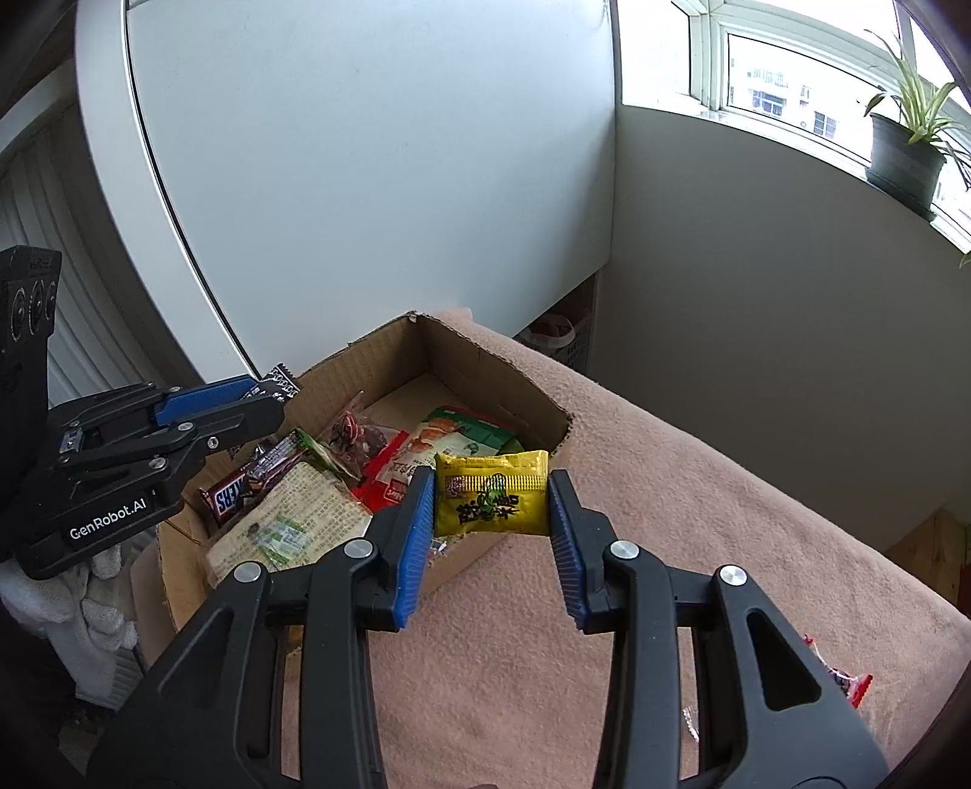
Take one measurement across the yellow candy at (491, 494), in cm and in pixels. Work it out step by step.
Actual size: about 2.4 cm
Edges: (491, 456), (491, 531)
Size in the image = 531 - 456 = 75 px
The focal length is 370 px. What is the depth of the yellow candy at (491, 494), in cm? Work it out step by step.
Distance = focal length * actual size / size in the image = 370 * 2.4 / 75 = 11.8 cm
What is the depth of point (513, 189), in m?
0.409
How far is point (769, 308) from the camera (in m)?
0.487
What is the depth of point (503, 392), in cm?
24.8
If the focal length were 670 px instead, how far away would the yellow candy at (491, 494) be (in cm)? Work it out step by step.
Distance = focal length * actual size / size in the image = 670 * 2.4 / 75 = 21.4 cm
